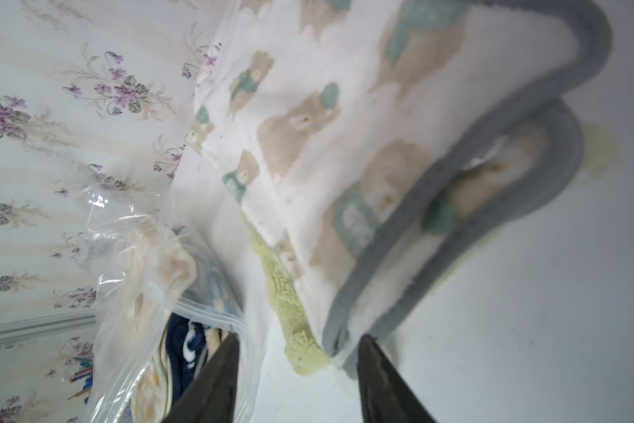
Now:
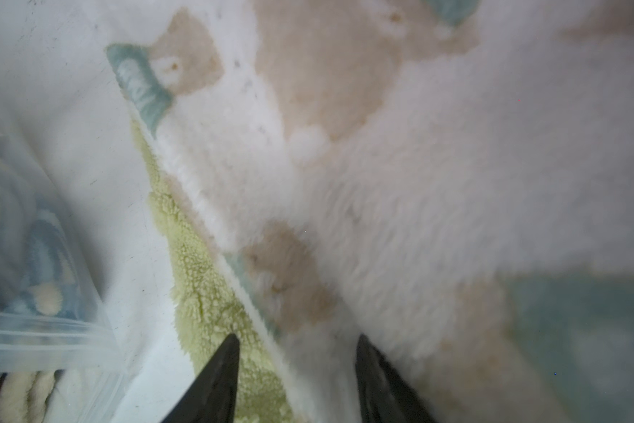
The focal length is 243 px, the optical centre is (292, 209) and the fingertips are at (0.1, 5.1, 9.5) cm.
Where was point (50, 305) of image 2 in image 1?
[219, 308]
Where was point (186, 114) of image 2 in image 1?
[250, 192]
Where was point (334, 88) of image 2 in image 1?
[281, 157]
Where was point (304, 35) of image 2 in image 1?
[271, 142]
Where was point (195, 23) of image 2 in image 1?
[248, 153]
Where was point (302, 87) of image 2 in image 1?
[276, 161]
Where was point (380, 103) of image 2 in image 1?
[297, 157]
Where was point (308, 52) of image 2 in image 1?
[274, 147]
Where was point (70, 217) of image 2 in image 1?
[223, 268]
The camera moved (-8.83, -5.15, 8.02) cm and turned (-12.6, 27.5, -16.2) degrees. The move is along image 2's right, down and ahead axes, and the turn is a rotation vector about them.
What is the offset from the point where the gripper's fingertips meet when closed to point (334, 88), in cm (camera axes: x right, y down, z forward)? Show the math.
In image 1: (281, 157)
Lens distortion: small
Without the rotation = (281, 157) rotated by (12.6, -27.5, 16.2) degrees = (175, 65)
Parallax in x = 175 - 334 = -159 px
Pixels from centre = 175 - 292 = -117 px
Depth = (focal length × move right - pixels from centre × move ahead) / parallax = (243 × (-8.83) - (-117) × 8.02) / (-159) = (-2145.69 - (-938.34)) / (-159) = -1207.35 / (-159) = 7.6 cm
Right of the camera ≈ 1.3 cm
Down from the camera ≈ -3.5 cm
From the fingertips = (right, down, depth) - fingertips = (1.3, -3.5, 7.6) - (0.1, 5.1, 9.5) = (1.2, -8.6, -1.9) cm
Between the fingers? no
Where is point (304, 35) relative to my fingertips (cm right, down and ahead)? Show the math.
In image 1: (271, 142)
Lens distortion: small
Without the rotation = (271, 142) rotated by (12.6, -27.5, 16.2) degrees = (166, 39)
Parallax in x = 166 - 304 = -138 px
Pixels from centre = 166 - 292 = -126 px
Depth = (focal length × move right - pixels from centre × move ahead) / parallax = (243 × (-8.83) - (-126) × 8.02) / (-138) = (-2145.69 - (-1010.52)) / (-138) = -1135.17 / (-138) = 8.2 cm
Right of the camera ≈ 0.4 cm
Down from the camera ≈ -5.5 cm
From the fingertips = (right, down, depth) - fingertips = (0.4, -5.5, 8.2) - (0.1, 5.1, 9.5) = (0.3, -10.6, -1.3) cm
Between the fingers? no
